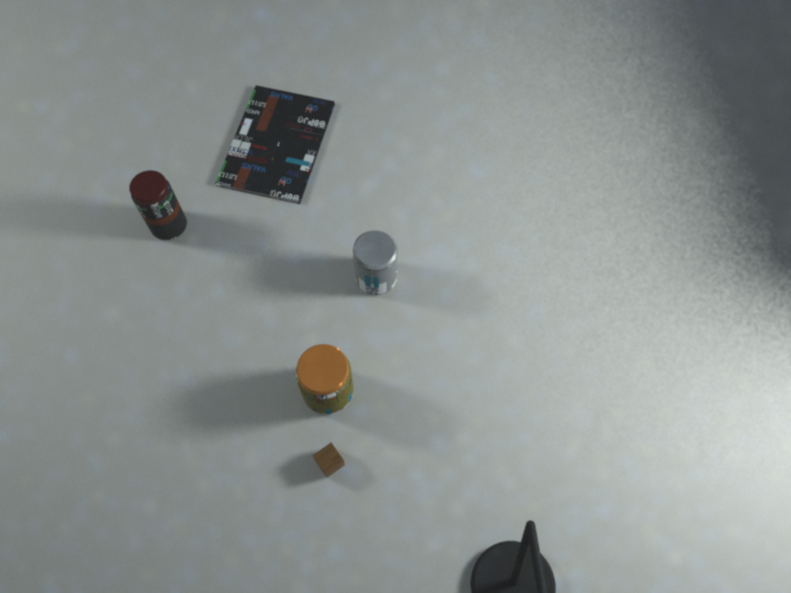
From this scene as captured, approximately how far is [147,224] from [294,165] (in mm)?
292

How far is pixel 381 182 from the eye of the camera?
1.413m

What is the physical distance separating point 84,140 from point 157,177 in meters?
0.300

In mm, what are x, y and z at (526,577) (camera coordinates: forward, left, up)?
(1104, -195, -417)

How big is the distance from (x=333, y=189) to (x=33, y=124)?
61.1 cm

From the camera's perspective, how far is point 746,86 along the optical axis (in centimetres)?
151.7

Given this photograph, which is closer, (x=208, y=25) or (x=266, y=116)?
(x=266, y=116)

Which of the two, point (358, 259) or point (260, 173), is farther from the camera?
point (260, 173)

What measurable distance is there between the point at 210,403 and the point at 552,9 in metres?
1.086

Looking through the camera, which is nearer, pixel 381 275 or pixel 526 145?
pixel 381 275

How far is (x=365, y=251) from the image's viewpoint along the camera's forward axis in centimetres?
122.6

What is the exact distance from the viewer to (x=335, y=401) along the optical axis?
116.7 cm

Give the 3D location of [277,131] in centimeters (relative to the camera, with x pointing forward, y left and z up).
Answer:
(144.7, 22.9, 32.1)

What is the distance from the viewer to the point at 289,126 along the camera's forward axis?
4.763ft

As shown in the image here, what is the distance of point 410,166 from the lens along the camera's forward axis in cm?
142.8

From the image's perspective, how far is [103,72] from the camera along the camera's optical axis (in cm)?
151.7

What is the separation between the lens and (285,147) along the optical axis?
1431 millimetres

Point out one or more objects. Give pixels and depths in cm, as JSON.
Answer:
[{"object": "book", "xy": [276, 144], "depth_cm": 143.4}, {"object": "cube", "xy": [329, 459], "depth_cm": 115.7}]
